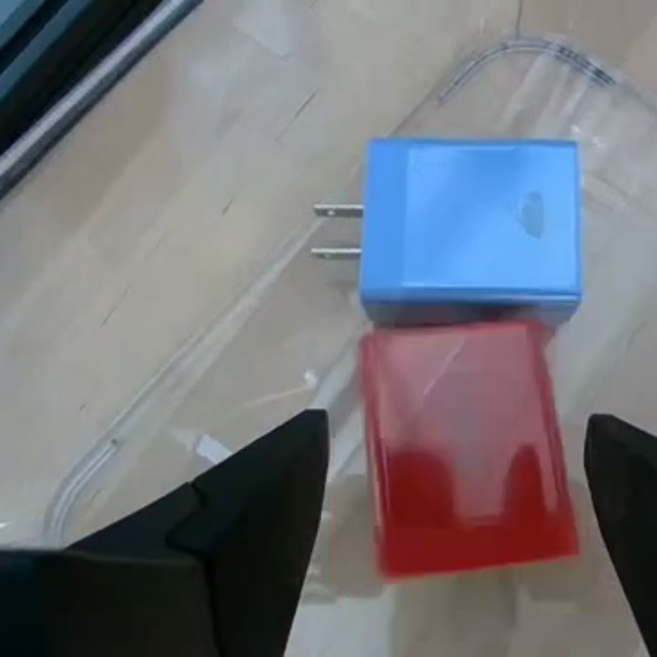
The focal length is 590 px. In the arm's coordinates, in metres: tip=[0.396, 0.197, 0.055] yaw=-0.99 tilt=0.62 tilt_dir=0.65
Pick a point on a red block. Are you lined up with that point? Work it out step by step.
Red block: at (469, 448)
Going straight down, the gripper lands at: (450, 449)
Offset right in the image: about 0.004 m
Offset up in the image: about 0.001 m
Image right, in the arm's axes = (cos(yaw), sin(yaw)) = (cos(-0.99), sin(-0.99)) = (0.549, -0.836)
Image up, in the arm's axes = (-sin(yaw), cos(yaw)) = (0.836, 0.549)
Move = offset right * image right + offset up * image up = 0.004 * (0.549, -0.836) + 0.001 * (0.836, 0.549) = (0.003, -0.003) m
New position = tip + move = (0.396, 0.197) + (0.003, -0.003) = (0.399, 0.194) m
Distance to move = sqrt(0.003^2 + (-0.003)^2) = 0.004 m
Lined up (within 0.02 m)? 0.004 < 0.02, so yes
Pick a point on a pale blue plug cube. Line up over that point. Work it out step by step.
Pale blue plug cube: at (471, 218)
Going straight down, the gripper lands at: (450, 449)
Offset right in the image: about 0.007 m
Offset up in the image: about 0.059 m
Image right, in the arm's axes = (cos(yaw), sin(yaw)) = (cos(-0.99), sin(-0.99)) = (0.549, -0.836)
Image up, in the arm's axes = (-sin(yaw), cos(yaw)) = (0.836, 0.549)
Move = offset right * image right + offset up * image up = 0.007 * (0.549, -0.836) + 0.059 * (0.836, 0.549) = (0.053, 0.027) m
New position = tip + move = (0.396, 0.197) + (0.053, 0.027) = (0.449, 0.224) m
Distance to move = sqrt(0.053^2 + 0.027^2) = 0.059 m
Lined up to begin with (within 0.02 m)? 0.059 >= 0.02, so no
